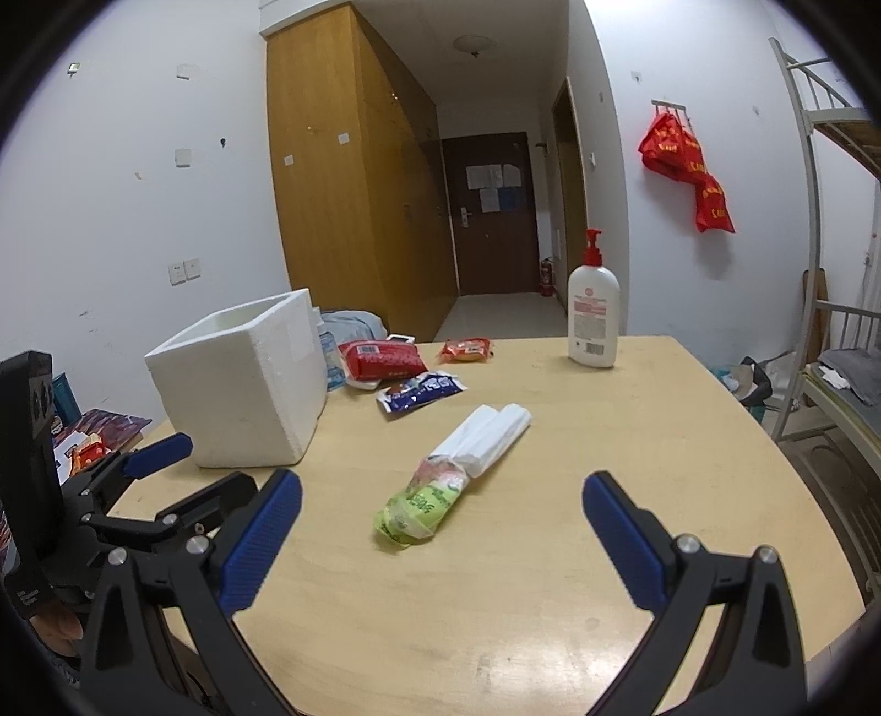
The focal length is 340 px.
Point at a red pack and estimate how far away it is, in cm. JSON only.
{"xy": [382, 358], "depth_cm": 47.0}
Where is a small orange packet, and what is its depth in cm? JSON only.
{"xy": [466, 348], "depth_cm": 53.7}
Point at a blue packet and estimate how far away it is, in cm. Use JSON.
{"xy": [420, 390], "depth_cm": 43.3}
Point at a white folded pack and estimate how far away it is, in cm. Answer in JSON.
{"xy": [488, 437], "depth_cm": 30.0}
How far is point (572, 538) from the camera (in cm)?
22.0
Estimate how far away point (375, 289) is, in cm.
175.7
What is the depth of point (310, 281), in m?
1.798
